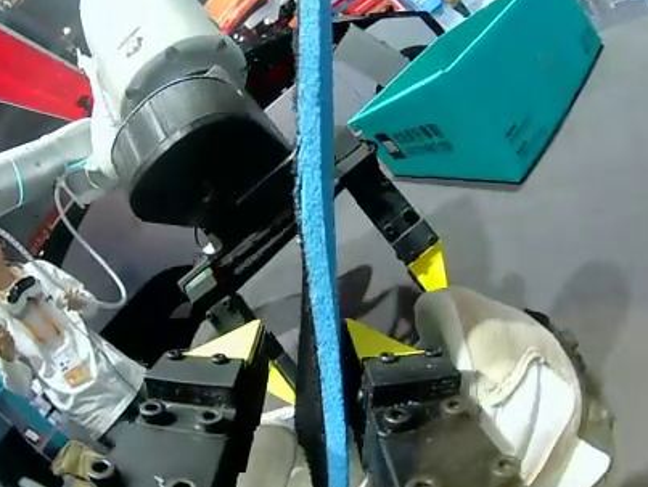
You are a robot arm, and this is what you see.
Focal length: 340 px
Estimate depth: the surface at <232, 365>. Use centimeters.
Maybe 8.6 centimeters.
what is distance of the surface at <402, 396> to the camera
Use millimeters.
78 millimeters from the camera.
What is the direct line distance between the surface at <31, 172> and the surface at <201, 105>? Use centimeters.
55.1 centimeters or so.
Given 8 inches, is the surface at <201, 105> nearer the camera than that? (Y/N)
Y
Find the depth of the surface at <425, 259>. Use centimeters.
That's 15.8 centimeters.
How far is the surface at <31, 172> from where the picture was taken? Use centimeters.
The camera is 41.7 centimeters from the surface at <31, 172>.
